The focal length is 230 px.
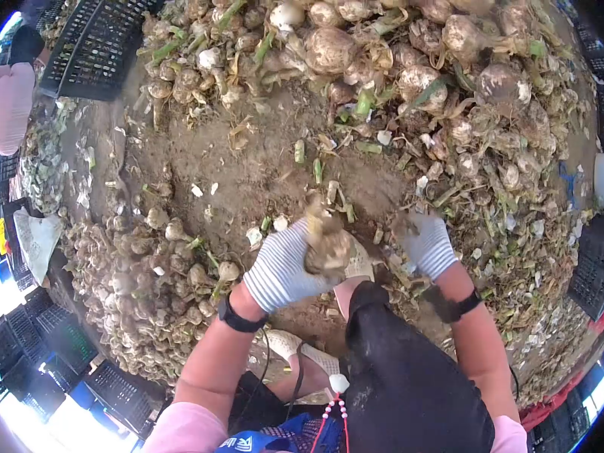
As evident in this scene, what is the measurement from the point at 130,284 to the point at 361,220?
0.582m

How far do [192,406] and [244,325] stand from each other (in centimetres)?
13.4

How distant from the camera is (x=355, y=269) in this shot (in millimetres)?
446

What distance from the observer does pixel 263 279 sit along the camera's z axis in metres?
0.270

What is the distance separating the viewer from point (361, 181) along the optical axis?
429 mm

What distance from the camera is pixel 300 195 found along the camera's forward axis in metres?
0.458

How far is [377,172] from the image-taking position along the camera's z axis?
1.376 ft

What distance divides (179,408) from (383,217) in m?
0.471

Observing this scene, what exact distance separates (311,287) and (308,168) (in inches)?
10.00

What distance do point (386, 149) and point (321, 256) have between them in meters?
0.271

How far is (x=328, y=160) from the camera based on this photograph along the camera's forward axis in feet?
1.417

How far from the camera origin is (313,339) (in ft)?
1.860

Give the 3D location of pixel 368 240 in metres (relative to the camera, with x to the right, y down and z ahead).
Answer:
(0.136, 0.029, 0.456)

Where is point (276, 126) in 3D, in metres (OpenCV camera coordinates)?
(-0.050, -0.198, 0.430)

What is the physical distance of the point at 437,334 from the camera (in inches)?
19.92

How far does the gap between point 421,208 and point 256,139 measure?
35.8cm

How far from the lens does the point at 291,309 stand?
0.561 m

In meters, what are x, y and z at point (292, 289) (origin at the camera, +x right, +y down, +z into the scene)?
(-0.011, 0.074, 0.263)
